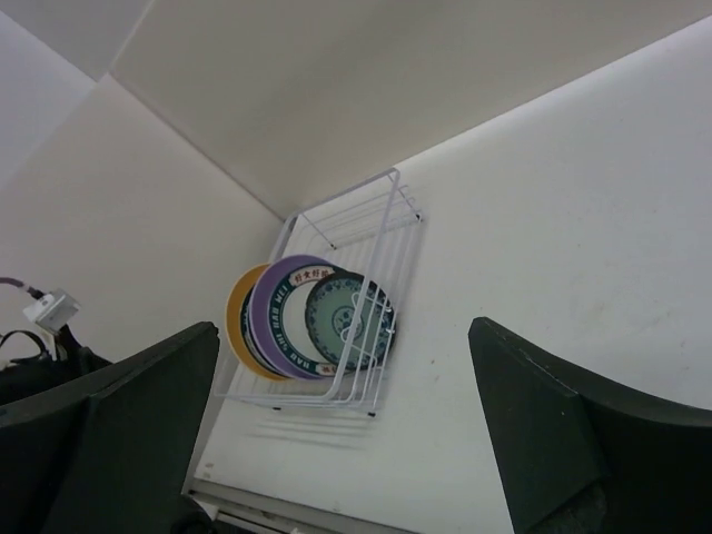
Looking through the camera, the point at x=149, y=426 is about 10 centimeters away.
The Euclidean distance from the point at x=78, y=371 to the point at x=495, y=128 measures 74 centimeters.
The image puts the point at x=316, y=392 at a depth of 73 centimeters.
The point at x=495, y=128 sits 79 centimeters from the camera.
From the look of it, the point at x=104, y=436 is 8 centimeters from the camera.
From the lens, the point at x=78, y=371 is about 51 centimeters away.
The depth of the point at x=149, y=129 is 103 centimeters.
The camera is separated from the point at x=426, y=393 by 58 centimeters.
